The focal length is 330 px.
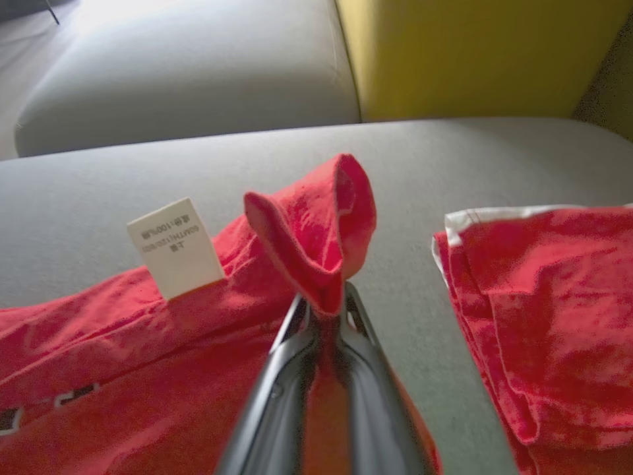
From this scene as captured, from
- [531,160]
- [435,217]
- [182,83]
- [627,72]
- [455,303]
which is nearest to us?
[455,303]

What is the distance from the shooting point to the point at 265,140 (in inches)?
13.98

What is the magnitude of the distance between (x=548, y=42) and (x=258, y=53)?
0.403 m

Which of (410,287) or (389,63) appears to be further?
(389,63)

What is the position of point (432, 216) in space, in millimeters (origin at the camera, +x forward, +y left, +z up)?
(262, -93, 17)

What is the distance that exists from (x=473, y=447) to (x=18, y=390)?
0.762 ft

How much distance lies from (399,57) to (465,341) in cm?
37.9

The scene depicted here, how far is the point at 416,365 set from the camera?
18.6 centimetres

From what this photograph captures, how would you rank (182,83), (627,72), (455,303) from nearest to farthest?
(455,303), (627,72), (182,83)

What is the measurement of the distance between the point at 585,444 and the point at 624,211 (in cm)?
15.4

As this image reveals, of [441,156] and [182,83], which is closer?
[441,156]

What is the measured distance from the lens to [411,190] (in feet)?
0.935

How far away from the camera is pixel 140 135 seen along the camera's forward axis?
1.649 ft

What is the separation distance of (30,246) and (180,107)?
30.8cm

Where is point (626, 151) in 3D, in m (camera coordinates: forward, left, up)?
(0.338, -0.333, 0.093)

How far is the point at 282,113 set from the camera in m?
0.510

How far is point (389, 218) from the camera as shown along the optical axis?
263 millimetres

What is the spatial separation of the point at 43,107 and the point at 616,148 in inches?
30.53

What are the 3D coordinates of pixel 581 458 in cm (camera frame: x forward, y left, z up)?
(12.9, -11.7, -9.7)

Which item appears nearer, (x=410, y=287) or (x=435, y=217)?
(x=410, y=287)

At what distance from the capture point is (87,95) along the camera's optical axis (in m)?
0.506

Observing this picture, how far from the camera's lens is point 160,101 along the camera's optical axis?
49.9 centimetres

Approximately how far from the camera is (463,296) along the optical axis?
0.194 meters
